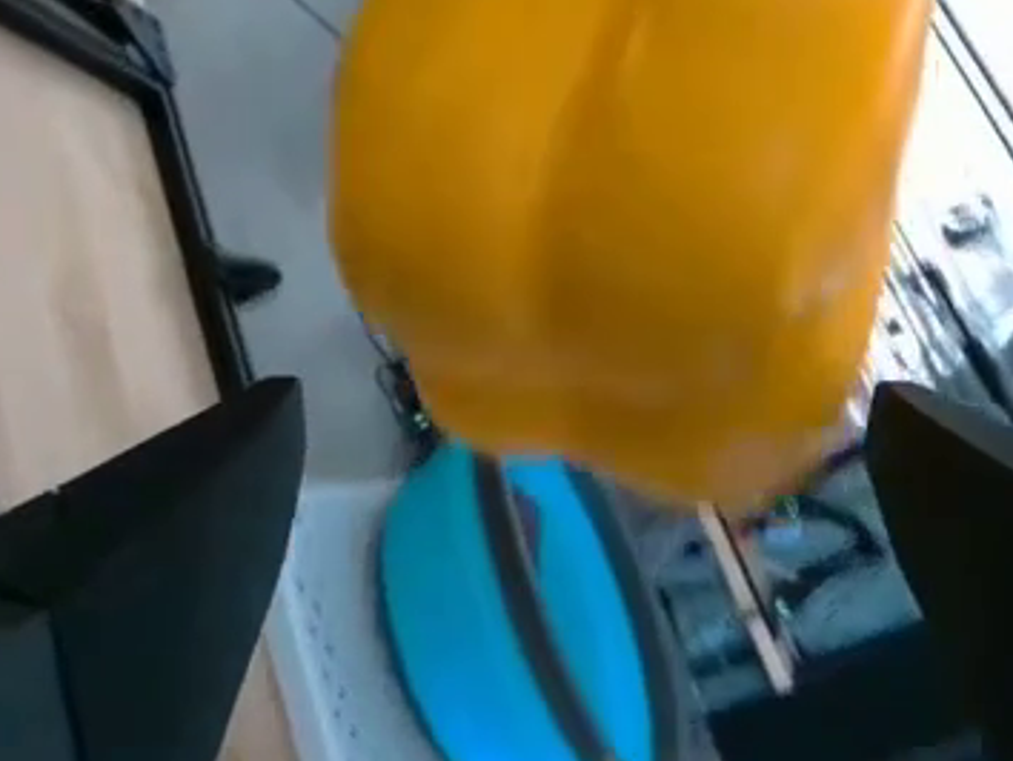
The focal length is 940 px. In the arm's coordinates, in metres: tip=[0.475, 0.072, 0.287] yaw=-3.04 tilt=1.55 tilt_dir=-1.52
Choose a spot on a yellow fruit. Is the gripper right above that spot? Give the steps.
Yellow fruit: at (630, 170)
Going straight down, the gripper lands at: (595, 420)
Gap right in the picture ≈ -0.025 m, ignoring height (the point only appears right of the landing spot because of the viewpoint)
Gap up in the picture ≈ -0.001 m
Picture right, in the arm's axes = (cos(yaw), sin(yaw)) = (cos(-3.04), sin(-3.04)) = (-0.995, -0.101)
Picture up, in the arm's axes = (-sin(yaw), cos(yaw)) = (0.101, -0.995)
Move = gap right × picture right + gap up × picture up = -0.025 × (-0.995, -0.101) + (-0.001) × (0.101, -0.995) = (0.025, 0.004) m
Goal = tip + move = (0.475, 0.072) + (0.025, 0.004) = (0.500, 0.076) m
Length of the move = √(0.025² + 0.004²) = 0.025 m
Lined up (within 0.02 m)? 0.025 ≥ 0.02, so no
